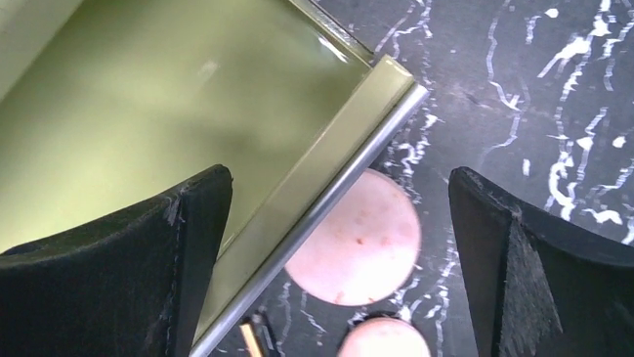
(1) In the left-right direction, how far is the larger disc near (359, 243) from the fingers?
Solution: 0.8cm to the right.
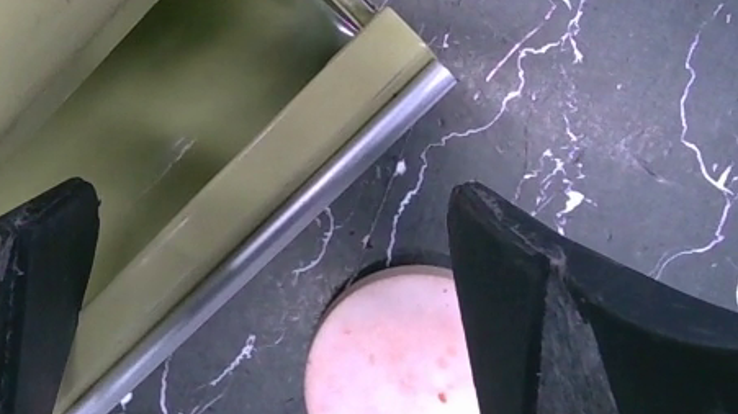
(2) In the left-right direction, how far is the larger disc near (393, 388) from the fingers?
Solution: 4.0cm to the right.
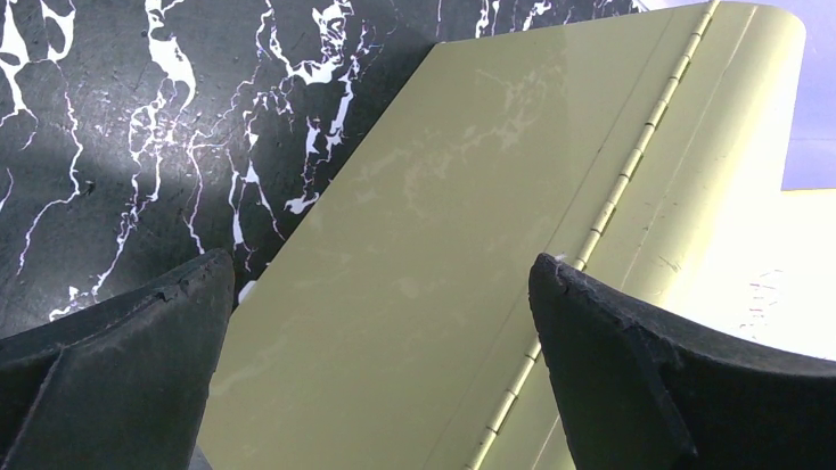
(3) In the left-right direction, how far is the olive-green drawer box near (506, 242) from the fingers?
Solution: 4.8cm to the right.
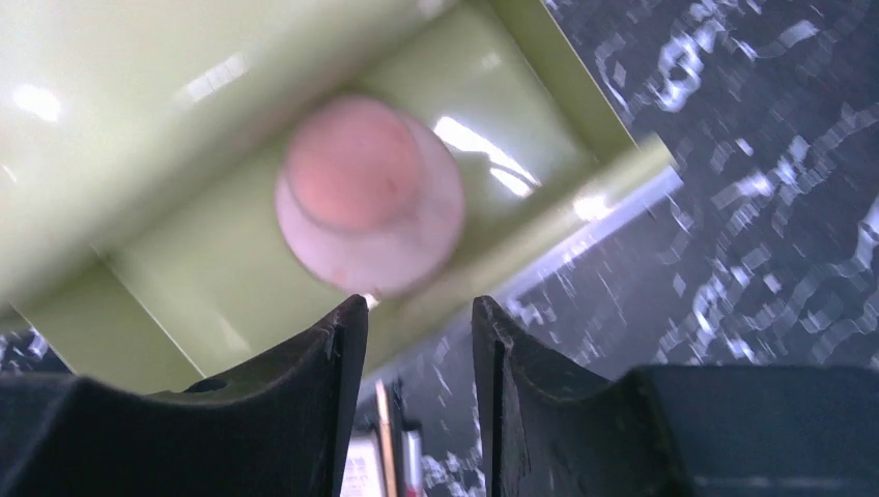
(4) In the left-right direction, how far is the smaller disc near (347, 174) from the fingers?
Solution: 3.1cm to the left.
